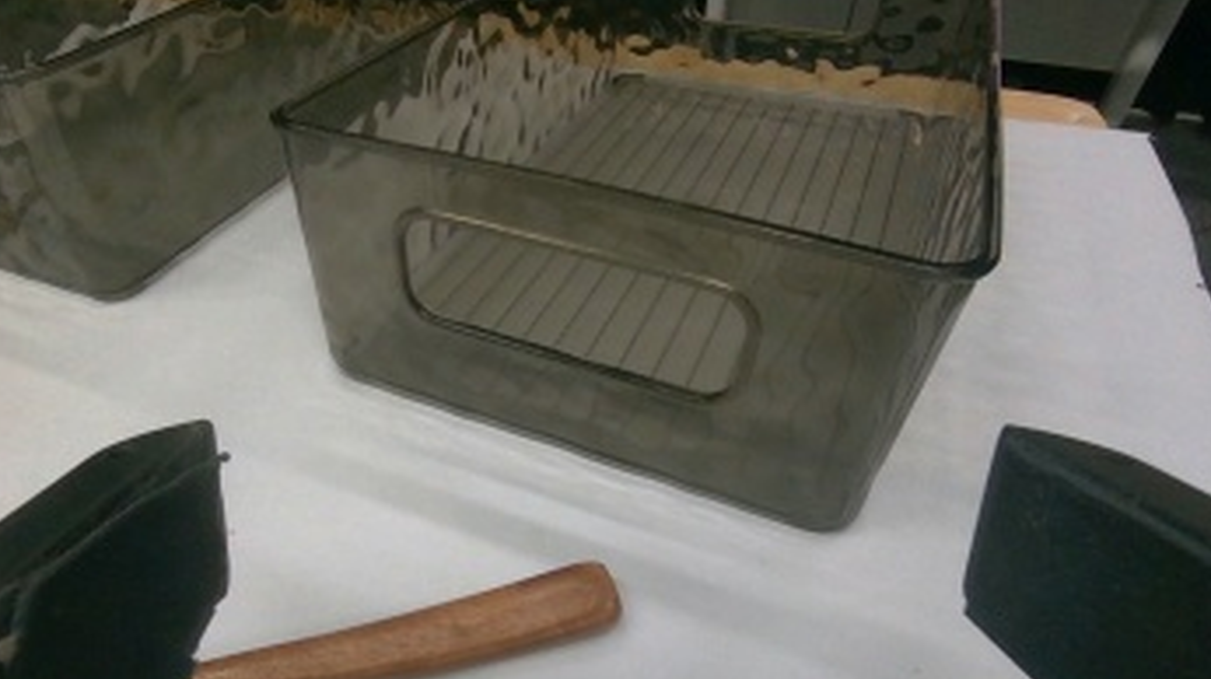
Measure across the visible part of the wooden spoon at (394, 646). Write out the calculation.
Real size ≈ 1.2 cm
Edge pixels: (388, 620), (403, 677)
Size in the image = √((403 - 388)² + (677 - 620)²) = 59 px
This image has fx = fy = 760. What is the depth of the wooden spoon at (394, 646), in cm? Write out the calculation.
Depth = focal length × real size / size in the image = 760 × 1.2 / 59 = 15.5 cm
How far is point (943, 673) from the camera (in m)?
0.16
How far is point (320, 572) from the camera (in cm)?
17.8
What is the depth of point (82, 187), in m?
0.23
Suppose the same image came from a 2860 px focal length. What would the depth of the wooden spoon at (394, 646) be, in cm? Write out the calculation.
Depth = focal length × real size / size in the image = 2860 × 1.2 / 59 = 58.2 cm
